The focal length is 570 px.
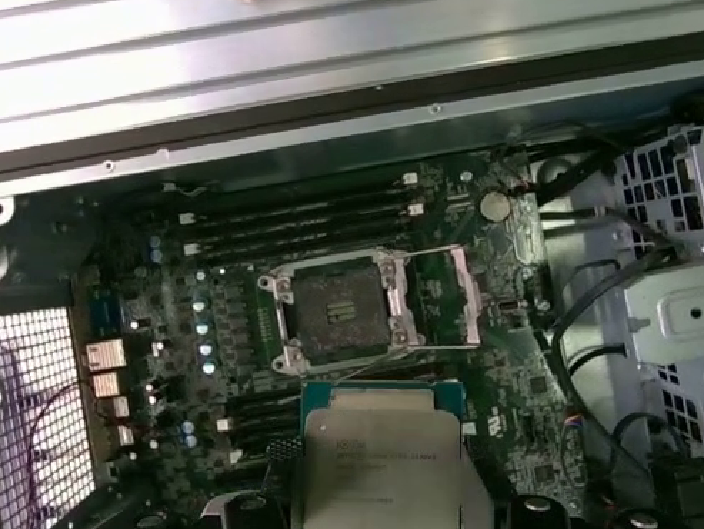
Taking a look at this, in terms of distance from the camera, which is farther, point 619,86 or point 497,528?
point 619,86

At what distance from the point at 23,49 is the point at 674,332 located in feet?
1.525

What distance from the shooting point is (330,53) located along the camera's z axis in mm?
402

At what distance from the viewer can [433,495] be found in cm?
15.5

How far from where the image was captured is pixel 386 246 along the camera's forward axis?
1.247 ft

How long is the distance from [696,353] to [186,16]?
15.44 inches

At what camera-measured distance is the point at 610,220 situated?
0.396m

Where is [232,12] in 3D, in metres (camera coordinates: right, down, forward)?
(-0.087, -0.183, 0.402)

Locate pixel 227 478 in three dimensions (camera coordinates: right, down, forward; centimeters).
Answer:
(-8.2, 14.1, 37.9)

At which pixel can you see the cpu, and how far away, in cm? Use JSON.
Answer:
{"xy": [379, 482], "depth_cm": 15.5}

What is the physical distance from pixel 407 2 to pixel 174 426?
1.109ft

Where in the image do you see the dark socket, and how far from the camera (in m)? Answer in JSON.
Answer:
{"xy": [334, 310], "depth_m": 0.380}

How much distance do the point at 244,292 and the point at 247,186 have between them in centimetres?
7.1

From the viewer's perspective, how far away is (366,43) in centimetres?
40.2

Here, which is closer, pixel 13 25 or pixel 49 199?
pixel 49 199

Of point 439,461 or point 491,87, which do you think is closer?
point 439,461

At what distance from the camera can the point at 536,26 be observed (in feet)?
1.324

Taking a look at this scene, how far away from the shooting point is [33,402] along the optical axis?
291mm

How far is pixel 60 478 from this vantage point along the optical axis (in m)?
0.308
